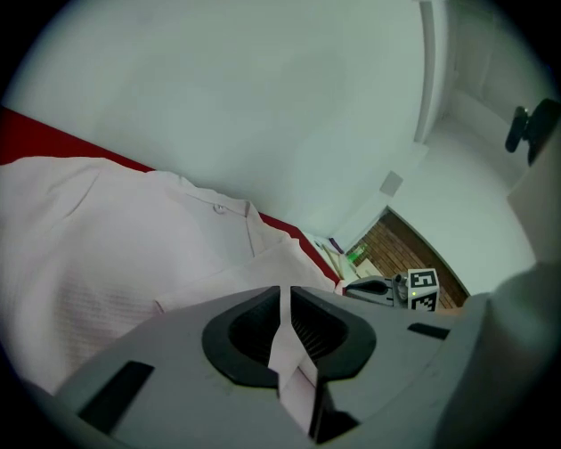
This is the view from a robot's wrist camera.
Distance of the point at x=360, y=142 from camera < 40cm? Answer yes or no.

No

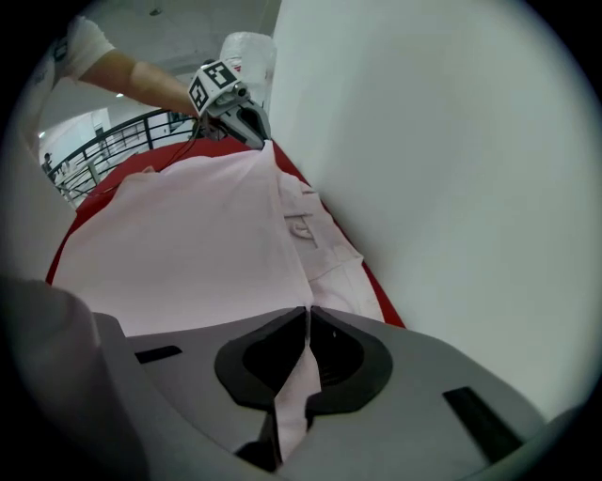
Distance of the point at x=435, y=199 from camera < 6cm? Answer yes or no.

No

